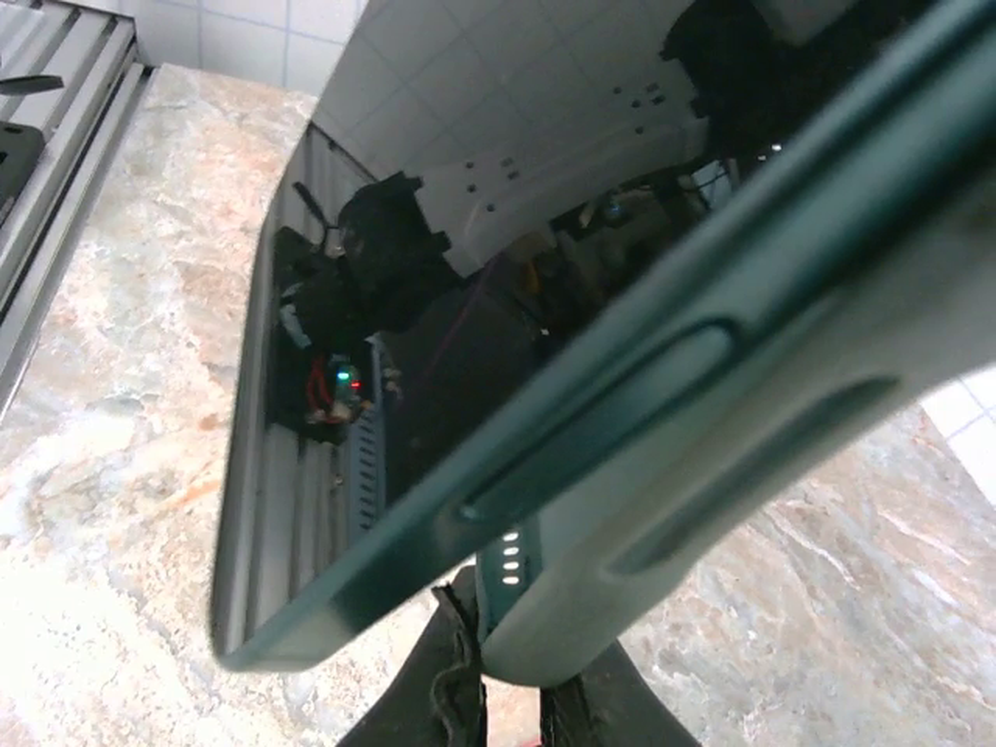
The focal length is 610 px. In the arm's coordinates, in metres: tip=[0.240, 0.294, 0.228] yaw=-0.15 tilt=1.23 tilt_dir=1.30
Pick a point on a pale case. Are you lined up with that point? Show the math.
Pale case: pixel (747, 467)
Where the gripper would land if it went straight down: below the picture
Offset right in the picture ~ 0.004 m
Offset up in the picture ~ -0.008 m (measured parallel to the ground, though from here the point appears above the landing spot)
Picture right, in the arm's axes = (cos(yaw), sin(yaw)) = (cos(-0.15), sin(-0.15)) = (0.989, -0.149)
Picture up, in the arm's axes = (-sin(yaw), cos(yaw)) = (0.149, 0.989)
Move = offset right * picture right + offset up * picture up = 0.004 * (0.989, -0.149) + (-0.008) * (0.149, 0.989) = (0.003, -0.009) m
Target = tip + move = (0.240, 0.294) + (0.003, -0.009) = (0.243, 0.285) m
Length of the move = sqrt(0.003**2 + (-0.009)**2) = 0.009 m
Lined up (within 0.02 m)? 0.009 < 0.02, so yes
